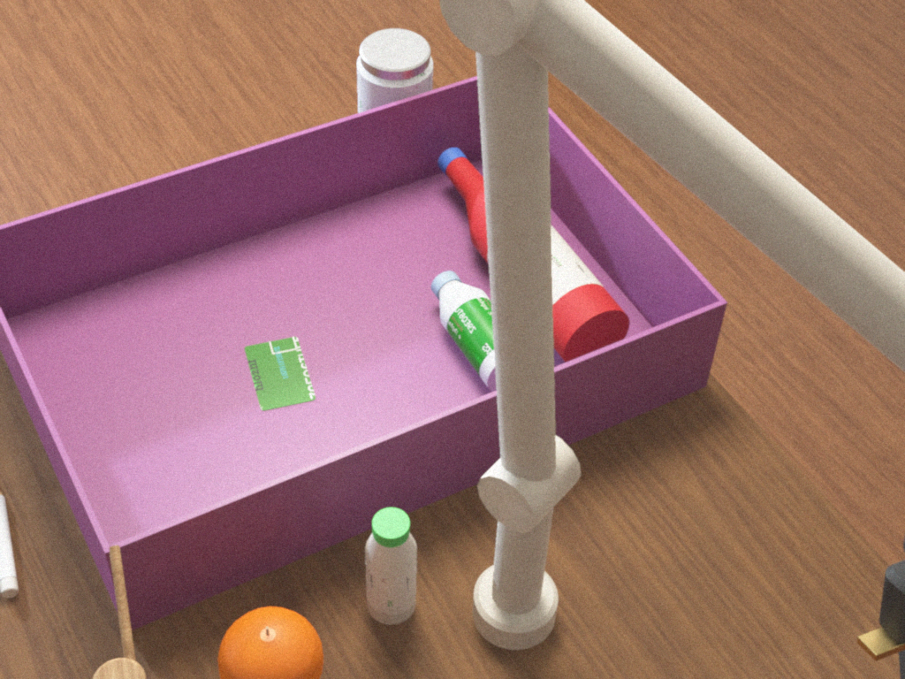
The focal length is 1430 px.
What is the distance between the camera and the card at x=279, y=373? A rough figure will do.

around 5ft

Depth of the bottle at x=467, y=323 from the viewer? A rough figure will do.

around 5ft

Quick one: depth of the surface at x=299, y=380? A rough figure will do.

around 5ft

what is distance of the surface at x=614, y=380 to the camera
A rough figure will do.

around 4ft

Depth comparison between the surface at x=74, y=17 and the surface at x=289, y=427: which is farther?

the surface at x=74, y=17

From the viewpoint of this shot, is the surface at x=455, y=424 under 2.7ft away? Yes or no?

no

the depth at the surface at x=248, y=481? A rough figure will do.

around 4ft

